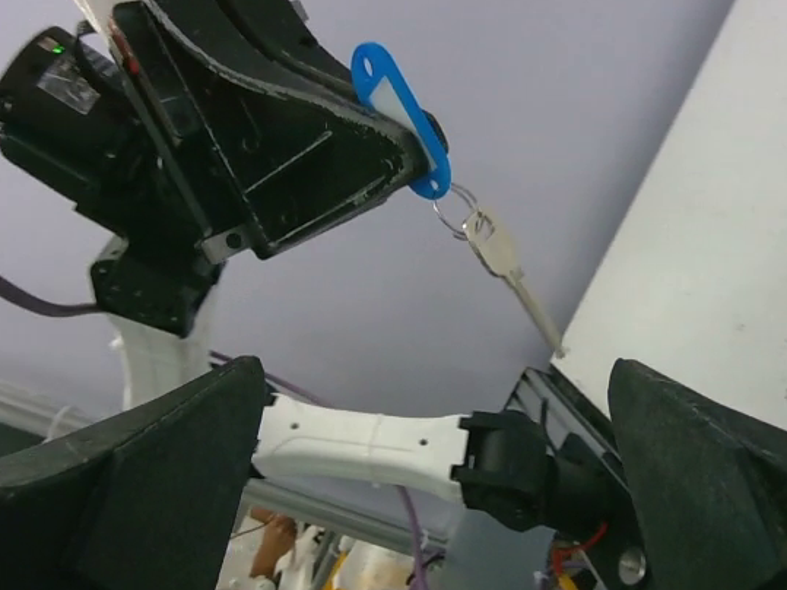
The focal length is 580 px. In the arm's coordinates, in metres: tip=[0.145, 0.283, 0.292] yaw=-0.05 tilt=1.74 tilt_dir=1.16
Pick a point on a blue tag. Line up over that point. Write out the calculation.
Blue tag: at (381, 86)
Where the gripper would land: right of the picture
Error right in the picture ≈ 0.050 m, ignoring height (the point only appears left of the landing spot because of the viewpoint)
Error up in the picture ≈ 0.050 m
Picture right, in the arm's axes = (cos(yaw), sin(yaw)) = (cos(-0.05), sin(-0.05)) = (0.999, -0.050)
Picture up, in the arm's axes = (-sin(yaw), cos(yaw)) = (0.050, 0.999)
Move = error right × picture right + error up × picture up = 0.050 × (0.999, -0.050) + 0.050 × (0.050, 0.999) = (0.052, 0.047) m
Goal = tip + move = (0.145, 0.283) + (0.052, 0.047) = (0.197, 0.330) m
Length of the move = √(0.052² + 0.047²) = 0.070 m
Already lined up (within 0.02 m)? 0.070 ≥ 0.02, so no
